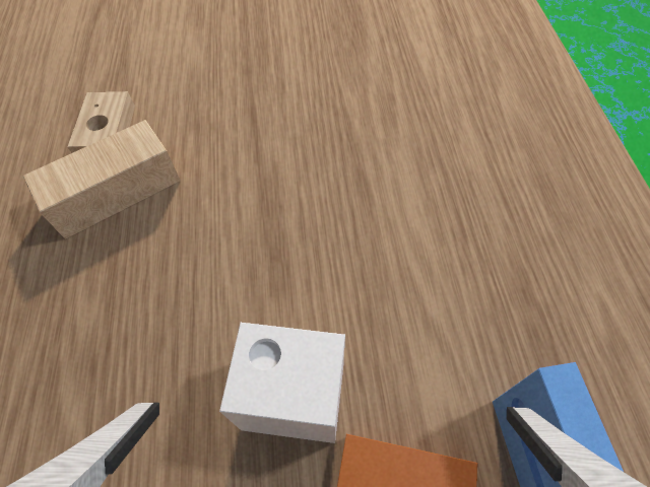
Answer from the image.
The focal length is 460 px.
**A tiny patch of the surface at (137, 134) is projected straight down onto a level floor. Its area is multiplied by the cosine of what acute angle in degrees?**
around 0 deg

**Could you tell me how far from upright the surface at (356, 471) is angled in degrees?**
around 90 deg

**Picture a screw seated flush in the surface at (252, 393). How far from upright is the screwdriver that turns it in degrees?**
around 0 deg

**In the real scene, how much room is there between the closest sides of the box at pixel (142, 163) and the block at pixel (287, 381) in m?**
around 0.191 meters

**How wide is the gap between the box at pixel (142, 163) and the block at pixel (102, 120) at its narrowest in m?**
around 0.013 meters

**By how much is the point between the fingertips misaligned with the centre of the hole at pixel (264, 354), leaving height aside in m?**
around 0.070 meters

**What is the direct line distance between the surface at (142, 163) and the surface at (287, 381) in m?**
around 0.242 meters

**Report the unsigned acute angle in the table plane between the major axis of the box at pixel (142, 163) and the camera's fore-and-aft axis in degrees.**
around 57 deg

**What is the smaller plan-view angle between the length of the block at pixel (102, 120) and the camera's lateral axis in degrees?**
around 89 deg

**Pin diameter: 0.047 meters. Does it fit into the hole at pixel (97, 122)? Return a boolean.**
false

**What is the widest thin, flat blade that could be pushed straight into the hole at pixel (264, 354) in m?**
around 0.020 meters

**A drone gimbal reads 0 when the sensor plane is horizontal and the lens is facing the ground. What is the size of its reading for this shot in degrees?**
around 31 deg

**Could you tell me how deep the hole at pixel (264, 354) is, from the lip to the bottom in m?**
around 0.006 meters

